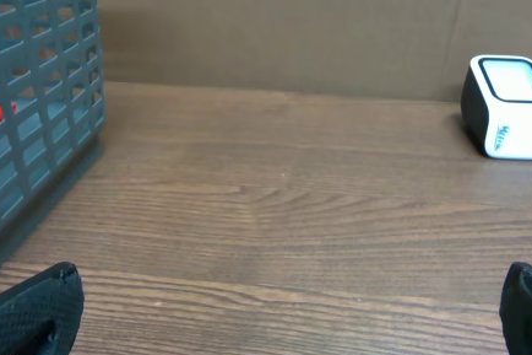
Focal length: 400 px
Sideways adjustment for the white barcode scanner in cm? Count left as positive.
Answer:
-25.2
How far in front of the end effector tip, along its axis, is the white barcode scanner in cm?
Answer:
33.7
